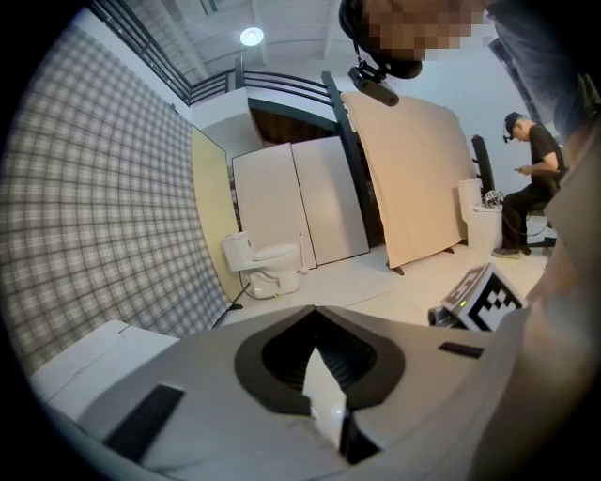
Prompt: Would you say the spot at pixel (x=412, y=246) sits under 220 cm away from the camera? Answer yes or no.
Response: Yes.

Prompt: Quick one: the spot at pixel (x=429, y=251) nearer the lens than the spot at pixel (x=348, y=255)? Answer yes or no.
Response: Yes.

Prompt: is the camera less than 75 cm away from the spot at pixel (x=423, y=187)
Answer yes or no.
Response: No.

